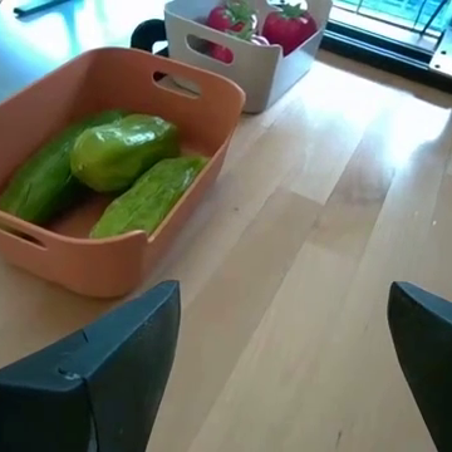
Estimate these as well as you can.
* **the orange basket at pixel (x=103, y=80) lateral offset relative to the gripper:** left 14.1 cm
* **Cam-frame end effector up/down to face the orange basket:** up
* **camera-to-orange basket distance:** 36.1 cm
